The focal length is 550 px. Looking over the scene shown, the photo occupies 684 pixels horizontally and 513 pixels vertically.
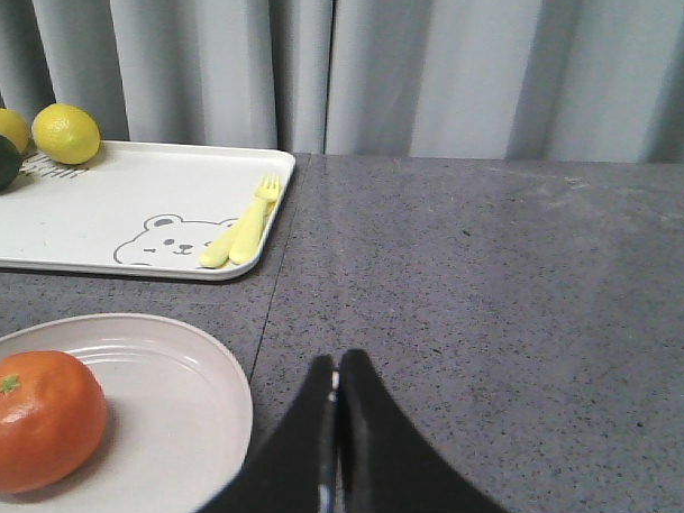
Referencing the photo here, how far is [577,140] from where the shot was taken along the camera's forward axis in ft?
2.294

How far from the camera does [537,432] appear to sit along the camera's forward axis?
330 mm

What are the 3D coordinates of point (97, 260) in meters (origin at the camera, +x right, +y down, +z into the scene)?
(-0.207, 0.004, 0.468)

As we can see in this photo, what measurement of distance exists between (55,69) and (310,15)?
0.322 metres

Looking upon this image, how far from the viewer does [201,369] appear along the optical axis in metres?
0.352

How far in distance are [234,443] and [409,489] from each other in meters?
0.254

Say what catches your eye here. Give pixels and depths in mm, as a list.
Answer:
- small yellow fork (246, 222): 508 mm

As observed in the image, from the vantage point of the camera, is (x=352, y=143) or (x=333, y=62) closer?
(x=333, y=62)

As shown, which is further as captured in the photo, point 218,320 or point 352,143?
point 352,143

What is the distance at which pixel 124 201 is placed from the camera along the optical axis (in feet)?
1.844

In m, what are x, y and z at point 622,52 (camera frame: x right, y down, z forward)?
(0.319, -0.233, 0.633)

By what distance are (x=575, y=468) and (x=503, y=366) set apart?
0.267 ft

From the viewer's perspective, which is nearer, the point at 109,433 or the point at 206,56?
the point at 109,433

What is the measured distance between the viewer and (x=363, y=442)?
8.0cm

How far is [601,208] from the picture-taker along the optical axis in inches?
23.03

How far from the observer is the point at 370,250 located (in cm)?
50.0

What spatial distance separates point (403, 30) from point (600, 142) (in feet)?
0.926

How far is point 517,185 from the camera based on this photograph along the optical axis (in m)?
0.631
